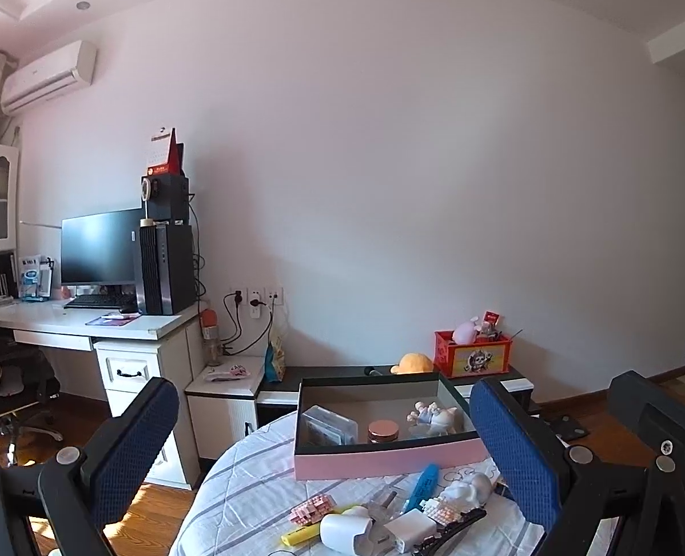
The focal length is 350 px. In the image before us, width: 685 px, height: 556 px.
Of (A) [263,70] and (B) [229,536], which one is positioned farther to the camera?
(A) [263,70]

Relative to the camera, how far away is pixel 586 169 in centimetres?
161.9

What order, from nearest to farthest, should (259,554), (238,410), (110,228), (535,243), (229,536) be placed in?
1. (259,554)
2. (229,536)
3. (238,410)
4. (110,228)
5. (535,243)

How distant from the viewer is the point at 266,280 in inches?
63.95

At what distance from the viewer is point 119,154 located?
1537mm

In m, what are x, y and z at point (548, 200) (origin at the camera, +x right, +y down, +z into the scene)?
(1.110, -0.411, 1.632)

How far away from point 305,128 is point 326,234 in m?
0.521

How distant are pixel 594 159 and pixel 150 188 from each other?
7.715ft

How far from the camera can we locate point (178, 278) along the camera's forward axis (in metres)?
1.354

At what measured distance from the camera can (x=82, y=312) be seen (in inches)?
51.56

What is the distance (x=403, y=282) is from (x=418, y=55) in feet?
3.874

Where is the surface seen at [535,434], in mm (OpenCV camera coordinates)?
(51, 40, 75)

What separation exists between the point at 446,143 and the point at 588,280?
113.4cm

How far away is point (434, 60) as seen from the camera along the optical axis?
154.1cm

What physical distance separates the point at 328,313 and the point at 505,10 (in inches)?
82.20

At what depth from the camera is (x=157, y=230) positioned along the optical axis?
4.082ft

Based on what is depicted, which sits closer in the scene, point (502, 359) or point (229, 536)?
point (229, 536)

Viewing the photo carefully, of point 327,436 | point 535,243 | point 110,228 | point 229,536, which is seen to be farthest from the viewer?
point 535,243

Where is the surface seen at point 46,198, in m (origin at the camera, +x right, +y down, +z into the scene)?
(-1.791, -0.494, 1.541)

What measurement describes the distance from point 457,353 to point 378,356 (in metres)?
0.396

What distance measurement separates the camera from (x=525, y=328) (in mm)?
1694

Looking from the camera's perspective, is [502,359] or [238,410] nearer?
[238,410]

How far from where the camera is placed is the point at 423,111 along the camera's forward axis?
1.570 metres
